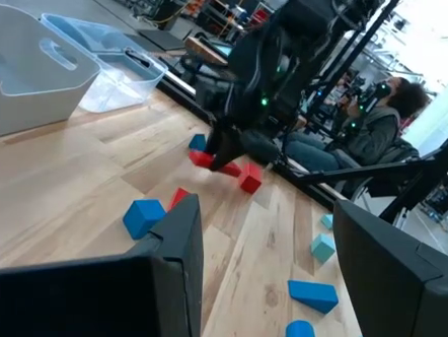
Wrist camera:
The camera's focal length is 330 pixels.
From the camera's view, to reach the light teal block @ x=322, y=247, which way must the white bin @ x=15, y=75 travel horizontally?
right
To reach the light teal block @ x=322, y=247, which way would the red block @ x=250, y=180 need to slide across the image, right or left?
right
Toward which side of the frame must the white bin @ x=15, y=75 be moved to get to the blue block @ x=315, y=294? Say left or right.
right
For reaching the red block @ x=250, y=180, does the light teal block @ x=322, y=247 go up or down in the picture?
up
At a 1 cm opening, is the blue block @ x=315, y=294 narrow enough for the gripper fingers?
no
